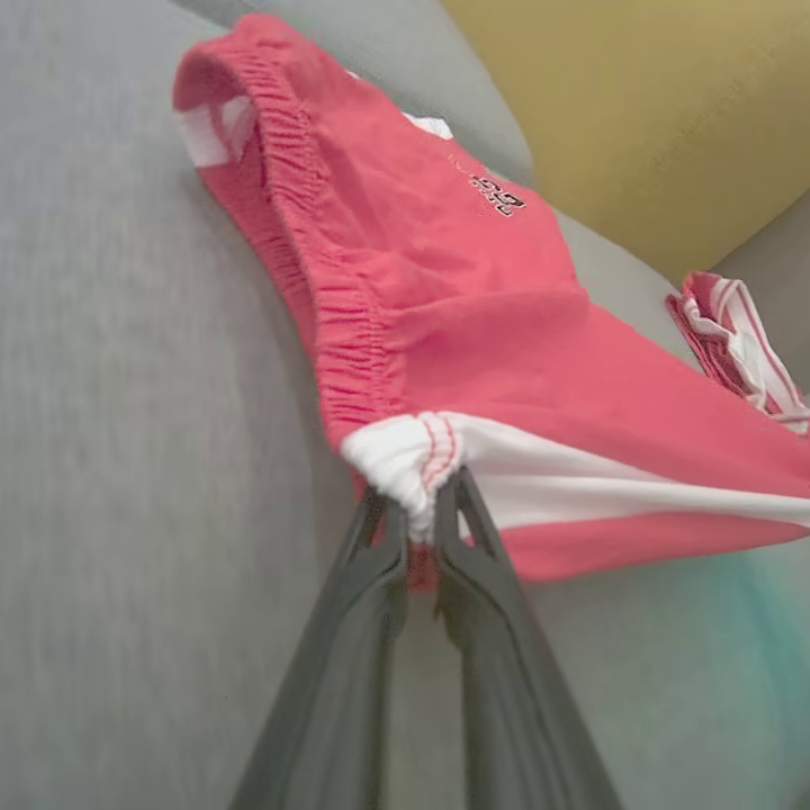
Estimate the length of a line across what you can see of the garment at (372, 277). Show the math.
Actual span ≈ 24.1 cm
Edge pixels: (176, 108), (692, 555)
Apparent span = √((692 - 176)² + (555 - 108)²) = 683 px
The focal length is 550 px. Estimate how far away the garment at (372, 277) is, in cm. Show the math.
Distance from the camera = focal length × actual span / apparent span = 550 × 24.1 / 683 = 19.4 cm
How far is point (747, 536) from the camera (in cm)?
21.9
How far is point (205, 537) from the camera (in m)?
0.133
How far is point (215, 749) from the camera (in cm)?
11.5
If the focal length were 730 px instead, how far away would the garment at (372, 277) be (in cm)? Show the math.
Distance from the camera = focal length × actual span / apparent span = 730 × 24.1 / 683 = 25.8 cm
